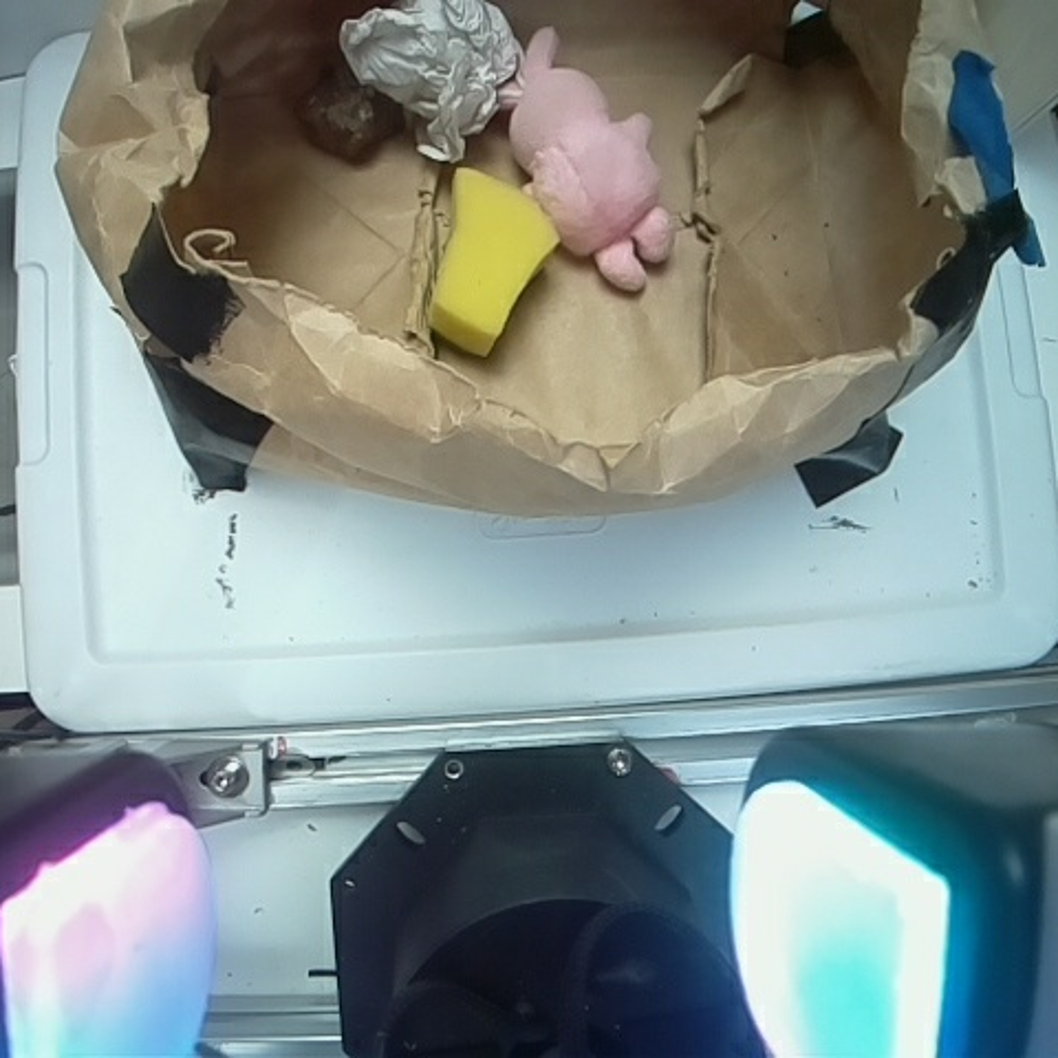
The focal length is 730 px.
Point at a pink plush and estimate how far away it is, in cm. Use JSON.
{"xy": [594, 170], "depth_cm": 24.8}
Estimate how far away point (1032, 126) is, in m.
0.276
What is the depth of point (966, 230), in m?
0.157
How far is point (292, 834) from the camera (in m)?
0.275
